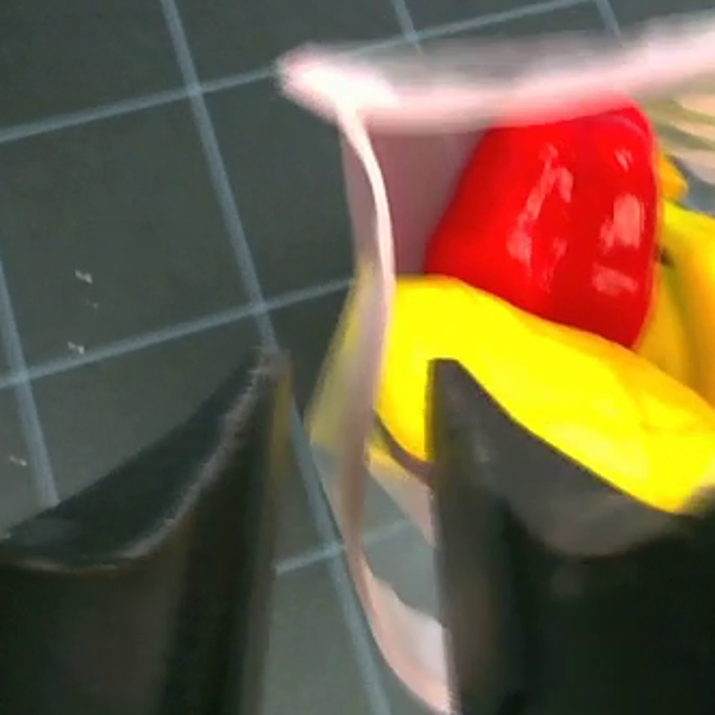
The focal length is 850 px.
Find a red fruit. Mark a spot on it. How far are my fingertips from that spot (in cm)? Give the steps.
Where the fingertips would meet: at (355, 379), depth ≈ 14.9 cm
Red fruit: at (552, 218), depth ≈ 23.7 cm
Forward = object depth - fingertip depth = 23.7 - 14.9 = 8.8 cm
Right of the fingertips ≈ 5.3 cm
Down from the fingertips ≈ -3.4 cm
Distance = √(forward² + right² + down²) = √(8.8² + 5.3² + (-3.4)²) = 10.8 cm
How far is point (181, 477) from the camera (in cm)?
9.0
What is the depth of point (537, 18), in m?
0.427
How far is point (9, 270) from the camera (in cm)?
36.4
